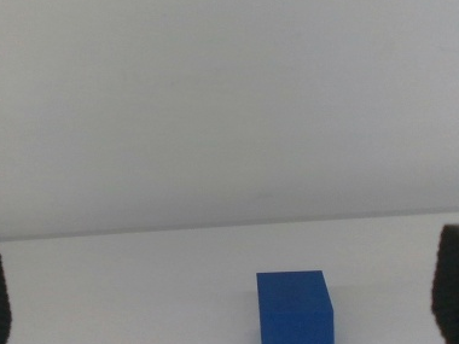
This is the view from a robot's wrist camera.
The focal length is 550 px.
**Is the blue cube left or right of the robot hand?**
Right!

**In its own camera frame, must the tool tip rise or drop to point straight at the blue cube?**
Down, in the camera frame.

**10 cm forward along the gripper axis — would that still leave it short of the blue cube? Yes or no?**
yes

